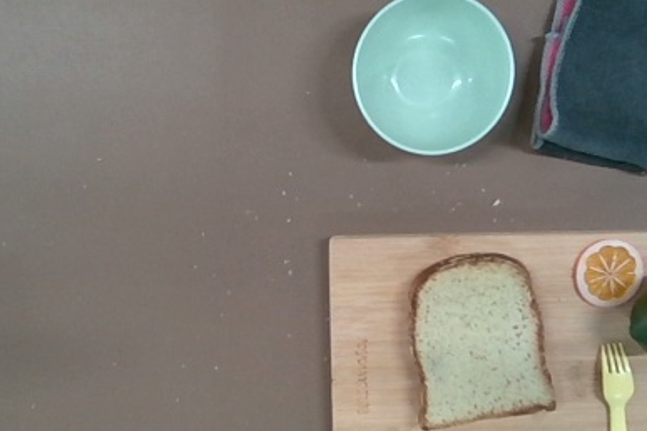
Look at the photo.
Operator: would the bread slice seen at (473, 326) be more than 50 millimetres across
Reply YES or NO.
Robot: YES
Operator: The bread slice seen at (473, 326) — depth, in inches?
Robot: 20.7 inches
